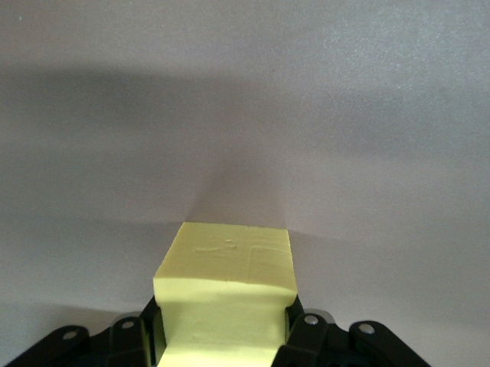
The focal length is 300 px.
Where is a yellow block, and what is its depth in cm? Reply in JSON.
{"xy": [225, 282], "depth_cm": 12.5}
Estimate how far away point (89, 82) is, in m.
0.150
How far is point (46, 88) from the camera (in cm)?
15.2
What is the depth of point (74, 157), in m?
0.164
